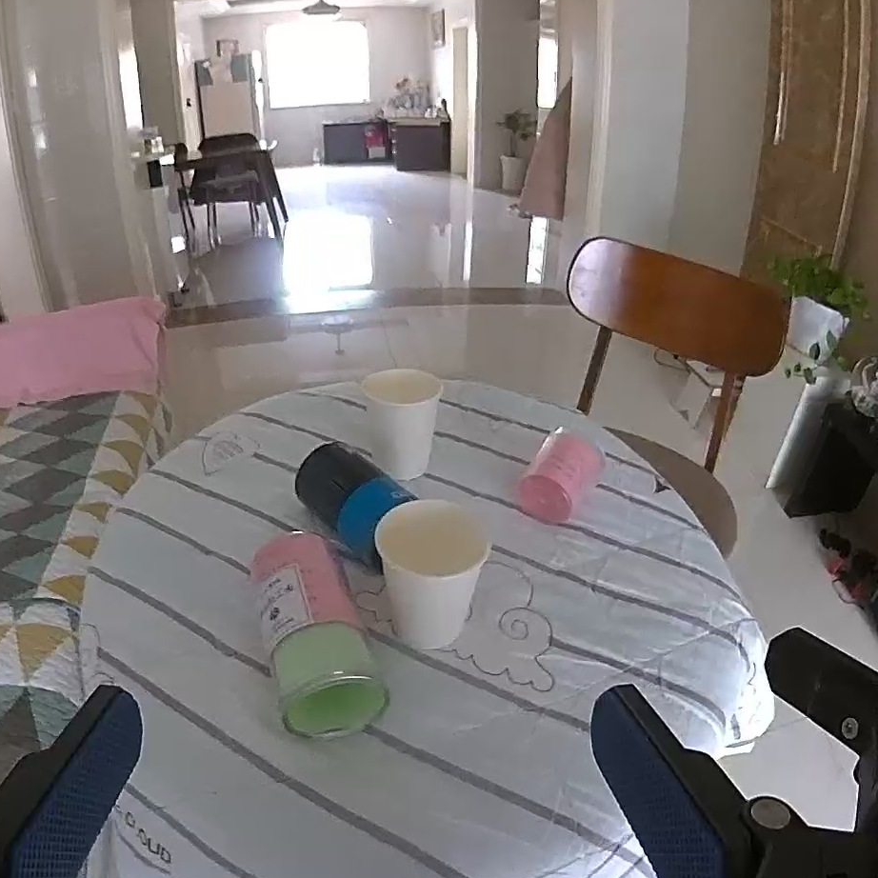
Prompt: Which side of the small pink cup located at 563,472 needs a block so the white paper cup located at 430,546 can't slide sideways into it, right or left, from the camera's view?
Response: Left

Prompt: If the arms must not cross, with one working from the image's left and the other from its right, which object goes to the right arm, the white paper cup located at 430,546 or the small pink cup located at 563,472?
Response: The small pink cup

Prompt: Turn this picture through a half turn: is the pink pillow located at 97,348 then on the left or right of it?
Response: Right

